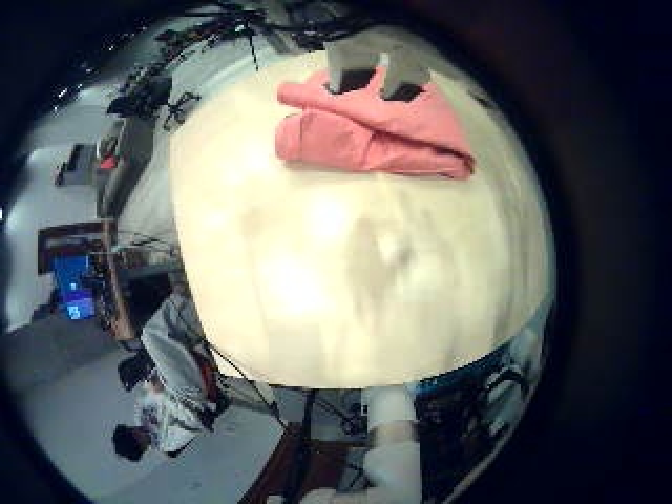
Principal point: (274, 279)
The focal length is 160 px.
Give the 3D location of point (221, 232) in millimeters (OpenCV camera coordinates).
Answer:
(-110, -98, 306)

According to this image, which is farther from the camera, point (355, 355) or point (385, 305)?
point (355, 355)

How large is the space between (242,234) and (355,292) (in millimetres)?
221

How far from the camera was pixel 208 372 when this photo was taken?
967 mm

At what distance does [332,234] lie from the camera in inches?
8.69

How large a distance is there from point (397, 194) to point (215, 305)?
16.13 inches

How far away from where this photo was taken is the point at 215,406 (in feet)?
3.08

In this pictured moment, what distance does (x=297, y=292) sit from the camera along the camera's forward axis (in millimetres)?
263

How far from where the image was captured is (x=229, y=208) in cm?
28.7

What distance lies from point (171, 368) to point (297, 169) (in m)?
1.06

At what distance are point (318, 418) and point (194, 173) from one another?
0.83 m

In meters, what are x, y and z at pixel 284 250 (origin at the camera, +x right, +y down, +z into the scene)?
(0.016, -0.047, 0.258)

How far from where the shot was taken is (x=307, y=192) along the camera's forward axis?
222 millimetres

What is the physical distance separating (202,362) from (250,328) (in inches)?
36.00

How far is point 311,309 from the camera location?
0.845ft

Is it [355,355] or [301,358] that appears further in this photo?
[301,358]

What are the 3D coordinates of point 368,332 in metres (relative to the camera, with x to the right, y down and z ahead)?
(0.151, 0.087, 0.224)

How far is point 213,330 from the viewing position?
37.9 cm

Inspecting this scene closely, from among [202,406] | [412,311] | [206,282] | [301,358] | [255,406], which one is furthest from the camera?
[255,406]

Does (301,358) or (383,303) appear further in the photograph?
(301,358)

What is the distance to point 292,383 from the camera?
1.006ft

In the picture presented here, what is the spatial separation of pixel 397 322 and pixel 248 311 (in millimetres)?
270

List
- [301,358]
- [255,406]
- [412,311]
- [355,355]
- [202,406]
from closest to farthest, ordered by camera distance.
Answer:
[412,311] < [355,355] < [301,358] < [202,406] < [255,406]
